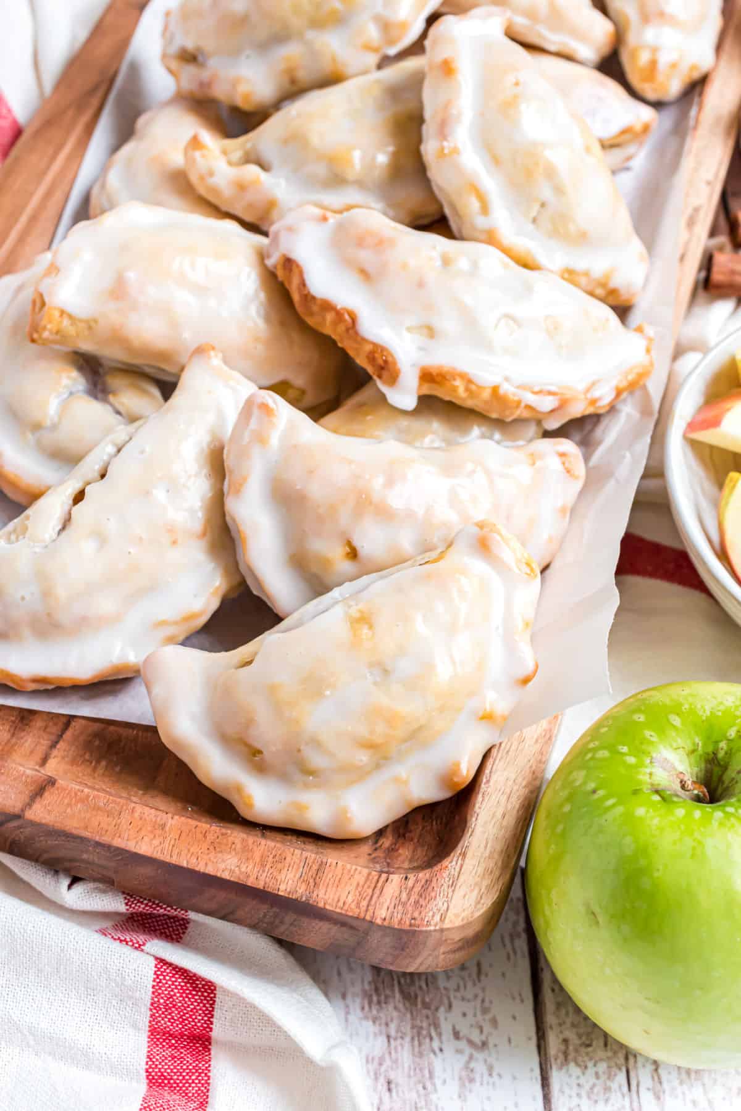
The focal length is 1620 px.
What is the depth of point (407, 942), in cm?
36.8
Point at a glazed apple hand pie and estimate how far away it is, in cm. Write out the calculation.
Location: (359, 691)
Endpoints: (192, 768), (532, 611)
Apparent size = sqrt((532 - 192)^2 + (768 - 611)^2) = 374 px
Physical size: about 8.8 cm
Depth = focal length * physical size / apparent size = 1620 * 8.8 / 374 = 38.1 cm
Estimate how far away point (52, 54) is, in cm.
55.3
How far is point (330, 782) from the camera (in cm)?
38.1
